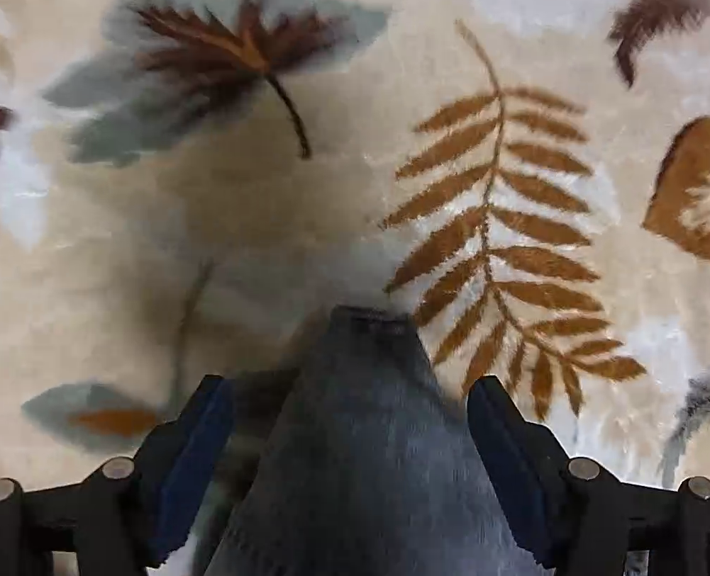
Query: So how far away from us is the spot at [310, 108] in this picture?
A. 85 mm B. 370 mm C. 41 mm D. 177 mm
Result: D.
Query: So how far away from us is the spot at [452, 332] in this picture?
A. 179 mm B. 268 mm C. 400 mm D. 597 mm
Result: A.
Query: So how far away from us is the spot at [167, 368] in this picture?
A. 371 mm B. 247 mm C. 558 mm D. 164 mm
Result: D.
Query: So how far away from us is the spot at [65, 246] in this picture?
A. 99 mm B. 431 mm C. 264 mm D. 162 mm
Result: D.
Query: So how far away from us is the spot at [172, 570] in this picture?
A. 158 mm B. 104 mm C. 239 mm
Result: A.
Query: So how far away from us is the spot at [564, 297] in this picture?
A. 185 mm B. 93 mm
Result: A.
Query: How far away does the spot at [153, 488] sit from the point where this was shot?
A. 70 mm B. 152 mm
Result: A.
